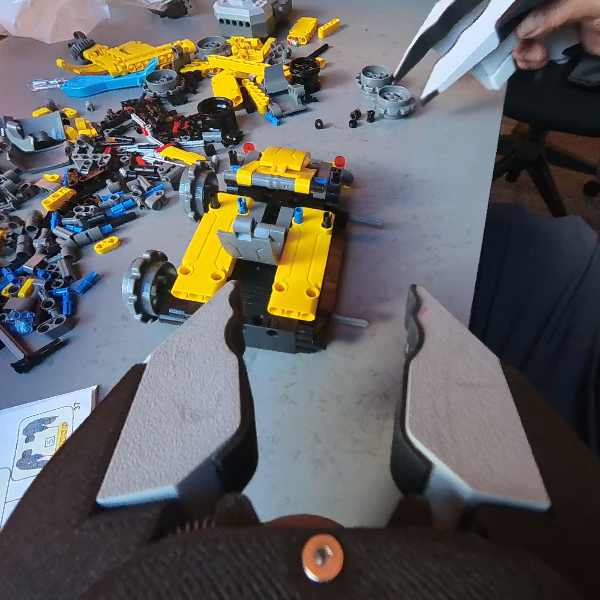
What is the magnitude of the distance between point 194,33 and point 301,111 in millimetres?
225

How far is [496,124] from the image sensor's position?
30.3cm

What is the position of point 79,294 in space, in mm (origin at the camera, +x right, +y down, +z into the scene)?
(-134, -2, 226)

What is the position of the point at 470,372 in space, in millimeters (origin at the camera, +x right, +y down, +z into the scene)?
(44, 19, 84)

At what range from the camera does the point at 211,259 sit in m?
0.184

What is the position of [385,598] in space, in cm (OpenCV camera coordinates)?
(1.1, 4.0, 4.3)

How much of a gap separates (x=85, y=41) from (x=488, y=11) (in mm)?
393

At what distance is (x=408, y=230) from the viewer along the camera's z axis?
9.34 inches

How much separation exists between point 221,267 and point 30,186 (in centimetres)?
19.9

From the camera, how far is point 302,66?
1.141 ft

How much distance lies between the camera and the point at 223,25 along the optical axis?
0.413 metres

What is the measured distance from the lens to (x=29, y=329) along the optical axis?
0.689ft

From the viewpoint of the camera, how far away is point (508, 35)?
0.262 meters

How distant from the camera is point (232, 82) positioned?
0.343 m

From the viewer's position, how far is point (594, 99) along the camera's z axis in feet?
2.445
